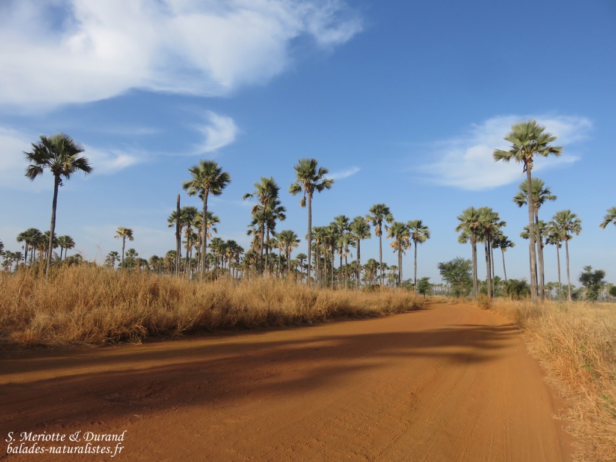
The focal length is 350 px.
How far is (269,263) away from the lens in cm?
5750

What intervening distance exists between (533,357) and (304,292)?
354 inches

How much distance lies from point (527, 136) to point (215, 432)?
28665 mm

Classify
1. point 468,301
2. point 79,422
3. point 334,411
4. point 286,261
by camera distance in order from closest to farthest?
point 79,422 < point 334,411 < point 468,301 < point 286,261

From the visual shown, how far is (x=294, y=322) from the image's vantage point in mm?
13219

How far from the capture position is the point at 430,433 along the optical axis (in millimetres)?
4066

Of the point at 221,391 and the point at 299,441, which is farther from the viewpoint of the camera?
the point at 221,391

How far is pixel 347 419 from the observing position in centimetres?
425

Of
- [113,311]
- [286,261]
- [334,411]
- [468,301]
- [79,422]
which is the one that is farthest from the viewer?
[286,261]

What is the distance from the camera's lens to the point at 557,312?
1096 cm

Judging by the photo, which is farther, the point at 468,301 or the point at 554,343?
the point at 468,301

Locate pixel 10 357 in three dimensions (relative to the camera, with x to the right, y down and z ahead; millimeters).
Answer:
(-4857, 2067, 5793)

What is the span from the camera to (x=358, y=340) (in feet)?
31.9

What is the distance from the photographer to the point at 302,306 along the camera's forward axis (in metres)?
14.2

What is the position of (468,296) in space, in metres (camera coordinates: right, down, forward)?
(29.85, 12.15, 66.06)

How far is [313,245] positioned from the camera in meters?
65.7

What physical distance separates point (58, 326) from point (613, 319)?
1305 cm

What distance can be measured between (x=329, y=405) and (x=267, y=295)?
985 centimetres

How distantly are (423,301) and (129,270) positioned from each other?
122 ft

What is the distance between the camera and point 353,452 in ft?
11.4

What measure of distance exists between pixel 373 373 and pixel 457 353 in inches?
133

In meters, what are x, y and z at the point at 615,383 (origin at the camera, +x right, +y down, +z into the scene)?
(4.09, 2.03, 4.73)

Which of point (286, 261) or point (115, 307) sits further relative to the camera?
point (286, 261)
